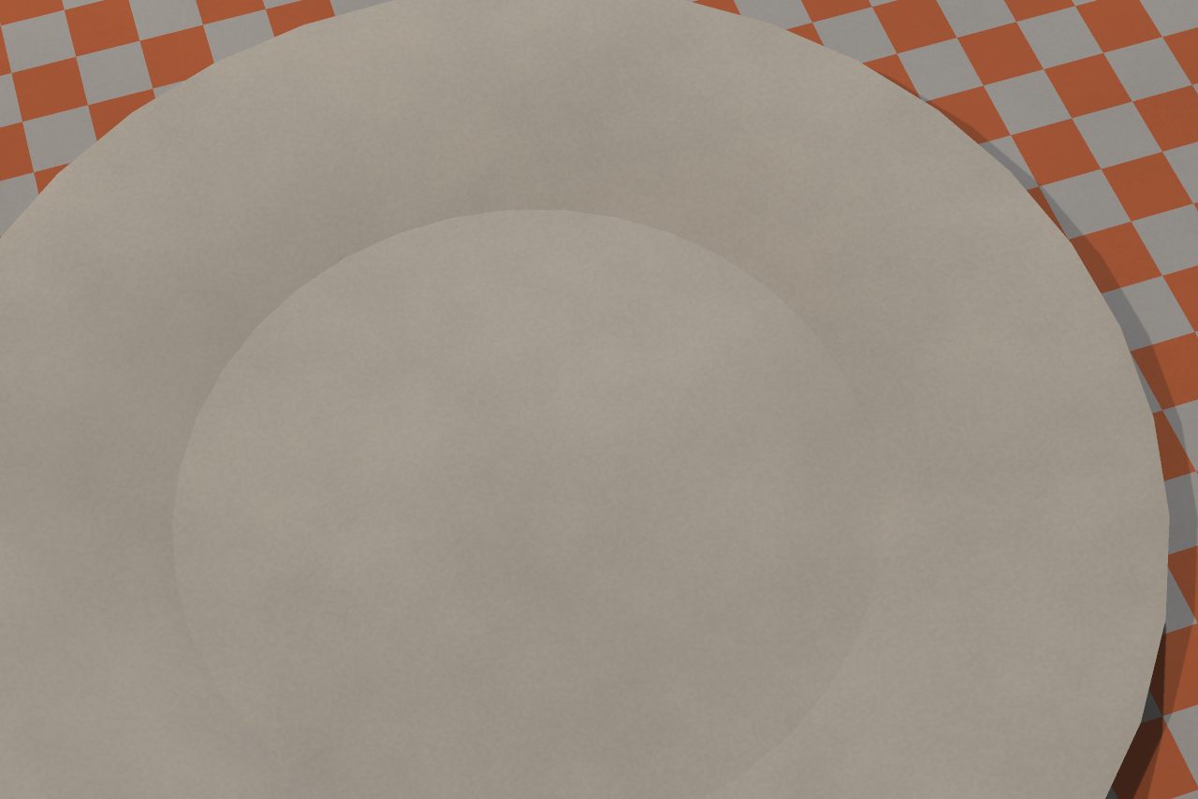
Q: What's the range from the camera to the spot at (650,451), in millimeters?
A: approx. 336 mm
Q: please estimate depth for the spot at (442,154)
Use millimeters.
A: approx. 364 mm
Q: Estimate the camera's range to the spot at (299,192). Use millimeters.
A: approx. 358 mm
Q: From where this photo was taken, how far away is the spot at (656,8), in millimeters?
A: approx. 373 mm
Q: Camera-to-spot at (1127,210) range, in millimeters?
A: approx. 366 mm
